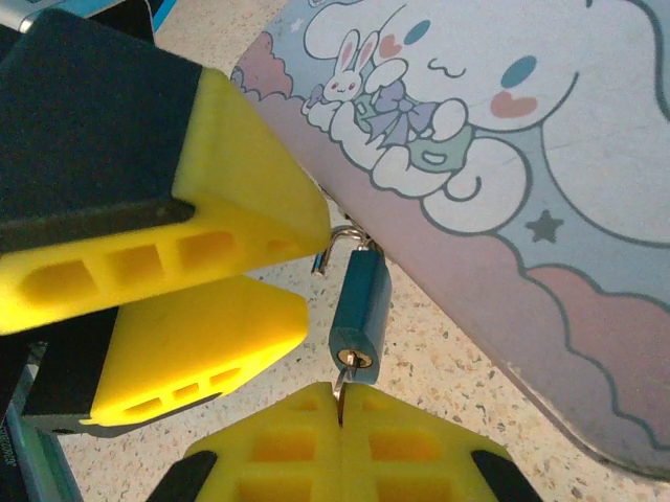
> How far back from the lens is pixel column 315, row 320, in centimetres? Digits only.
18.4
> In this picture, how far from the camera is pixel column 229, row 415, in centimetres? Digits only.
18.9
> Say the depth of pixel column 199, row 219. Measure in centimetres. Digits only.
6.4
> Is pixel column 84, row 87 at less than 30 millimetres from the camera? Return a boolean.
false
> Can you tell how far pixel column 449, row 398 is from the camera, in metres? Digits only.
0.139
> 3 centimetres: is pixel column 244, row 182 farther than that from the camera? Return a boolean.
true
